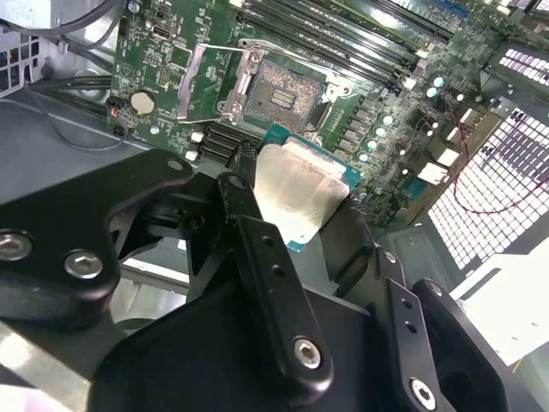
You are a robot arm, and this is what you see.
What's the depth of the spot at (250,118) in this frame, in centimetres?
The spot at (250,118) sits about 30.7 cm away.
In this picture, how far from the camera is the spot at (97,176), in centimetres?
Estimated at 8.2 cm.
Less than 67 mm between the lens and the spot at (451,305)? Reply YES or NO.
NO
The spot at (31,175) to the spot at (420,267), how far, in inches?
Roughly 12.0 in in a straight line.
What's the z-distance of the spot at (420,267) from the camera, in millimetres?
The spot at (420,267) sits about 279 mm away.
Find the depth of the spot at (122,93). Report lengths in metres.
Around 0.299 m.
